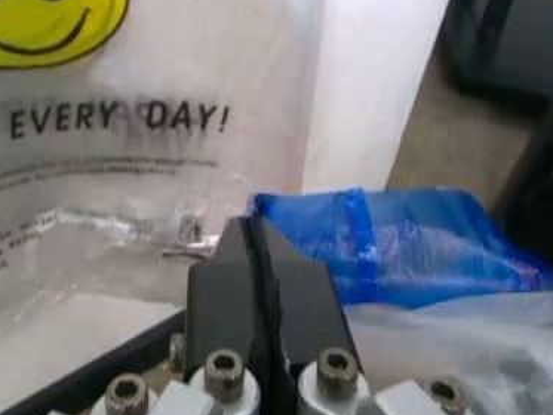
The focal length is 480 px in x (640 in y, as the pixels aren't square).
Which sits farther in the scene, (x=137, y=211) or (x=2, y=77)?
(x=137, y=211)

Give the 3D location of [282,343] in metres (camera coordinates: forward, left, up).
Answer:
(0.099, -0.001, -0.021)

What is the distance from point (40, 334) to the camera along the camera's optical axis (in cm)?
42.2

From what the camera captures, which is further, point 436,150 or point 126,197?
point 436,150

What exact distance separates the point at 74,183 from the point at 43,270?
0.185 ft

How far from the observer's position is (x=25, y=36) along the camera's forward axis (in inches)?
9.76

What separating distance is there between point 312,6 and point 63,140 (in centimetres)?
15.9

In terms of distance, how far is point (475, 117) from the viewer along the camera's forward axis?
41.72 inches

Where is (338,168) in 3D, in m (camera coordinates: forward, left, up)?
(0.620, -0.076, 0.036)

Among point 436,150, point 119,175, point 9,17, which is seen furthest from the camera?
point 436,150

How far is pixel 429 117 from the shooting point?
1022 millimetres

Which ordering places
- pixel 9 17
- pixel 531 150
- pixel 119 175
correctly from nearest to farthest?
pixel 9 17 → pixel 119 175 → pixel 531 150

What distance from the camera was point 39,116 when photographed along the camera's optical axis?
10.72 inches

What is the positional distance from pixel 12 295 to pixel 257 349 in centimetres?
27.5

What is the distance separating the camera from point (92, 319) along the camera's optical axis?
0.461m

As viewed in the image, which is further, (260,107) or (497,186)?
(497,186)

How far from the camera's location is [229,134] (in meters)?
0.300

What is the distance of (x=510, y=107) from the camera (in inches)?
43.67

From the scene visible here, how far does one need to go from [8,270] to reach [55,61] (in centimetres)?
11.5

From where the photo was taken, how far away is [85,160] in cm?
29.7

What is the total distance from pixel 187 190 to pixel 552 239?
0.584 m

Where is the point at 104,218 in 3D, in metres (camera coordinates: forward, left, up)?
(0.318, 0.117, -0.006)

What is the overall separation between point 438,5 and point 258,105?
38.6cm
